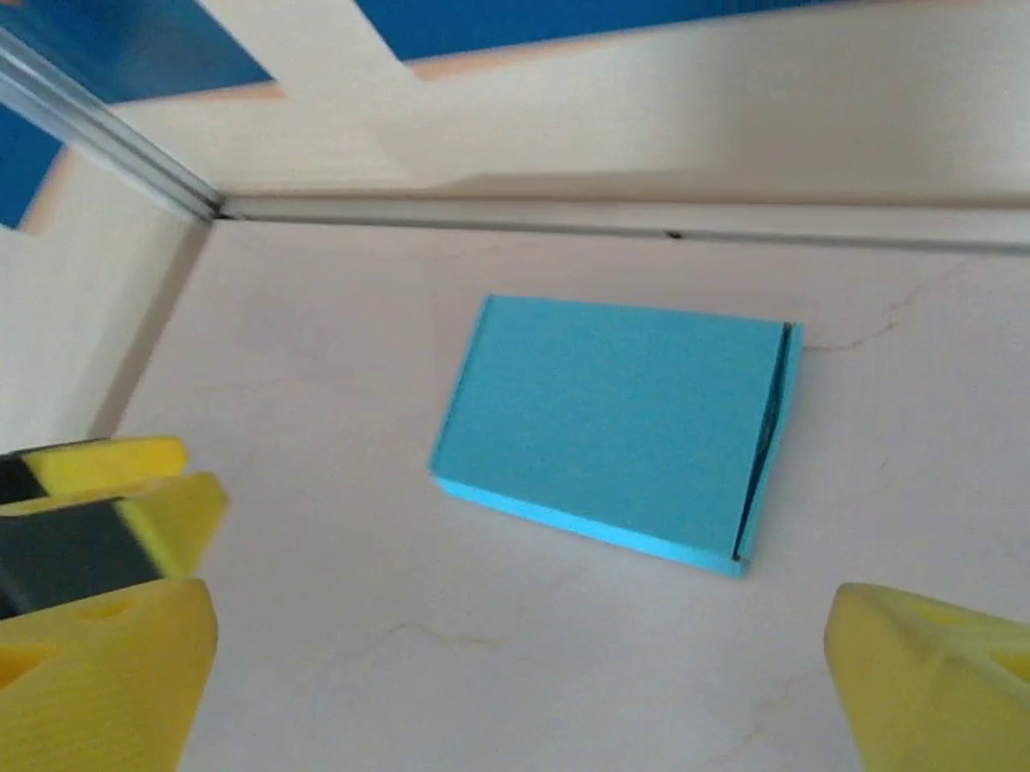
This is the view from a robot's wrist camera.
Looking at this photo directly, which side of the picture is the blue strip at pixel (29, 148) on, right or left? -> Left
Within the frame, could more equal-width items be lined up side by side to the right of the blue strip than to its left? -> Yes
